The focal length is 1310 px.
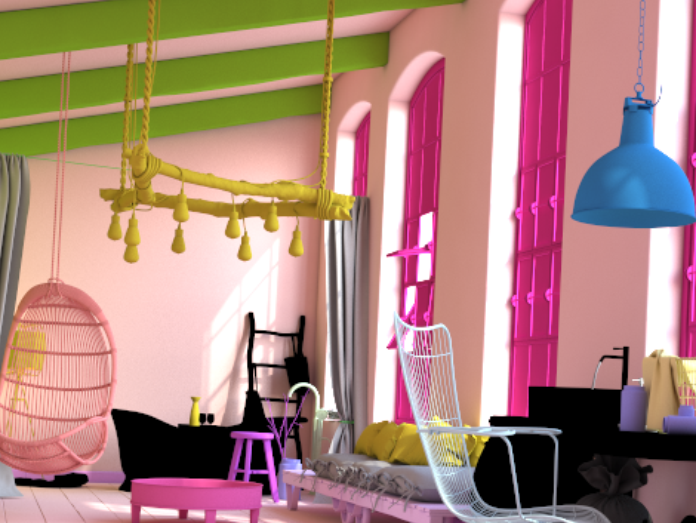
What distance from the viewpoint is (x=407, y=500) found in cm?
747

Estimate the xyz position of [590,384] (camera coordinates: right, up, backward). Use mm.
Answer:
(1338, -677, -7161)

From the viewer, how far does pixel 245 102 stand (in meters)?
13.4

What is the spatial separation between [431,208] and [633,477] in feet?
17.1

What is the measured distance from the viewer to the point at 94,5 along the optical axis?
8979mm

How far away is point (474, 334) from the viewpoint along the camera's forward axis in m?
9.00

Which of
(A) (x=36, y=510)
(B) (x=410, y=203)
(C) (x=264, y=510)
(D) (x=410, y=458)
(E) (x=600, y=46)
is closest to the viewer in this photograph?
(E) (x=600, y=46)

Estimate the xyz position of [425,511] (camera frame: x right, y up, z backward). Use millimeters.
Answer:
(428, -1388, -7203)

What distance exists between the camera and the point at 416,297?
36.2 feet

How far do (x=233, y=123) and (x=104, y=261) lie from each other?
73.1 inches

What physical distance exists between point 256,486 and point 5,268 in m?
3.30

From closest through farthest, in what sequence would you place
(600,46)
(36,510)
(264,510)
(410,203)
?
(600,46) → (36,510) → (264,510) → (410,203)

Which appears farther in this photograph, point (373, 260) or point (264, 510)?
point (373, 260)

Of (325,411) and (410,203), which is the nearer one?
(410,203)

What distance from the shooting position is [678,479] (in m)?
6.12

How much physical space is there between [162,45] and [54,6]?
5.70ft

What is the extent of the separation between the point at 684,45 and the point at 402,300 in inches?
196

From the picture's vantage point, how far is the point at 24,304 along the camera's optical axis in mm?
9334

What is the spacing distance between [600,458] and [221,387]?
770 centimetres

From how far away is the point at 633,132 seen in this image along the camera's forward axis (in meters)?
5.45

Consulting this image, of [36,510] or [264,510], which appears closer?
[36,510]

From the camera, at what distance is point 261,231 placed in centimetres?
1346

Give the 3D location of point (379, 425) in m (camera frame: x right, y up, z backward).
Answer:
(0.23, -1.22, -9.69)
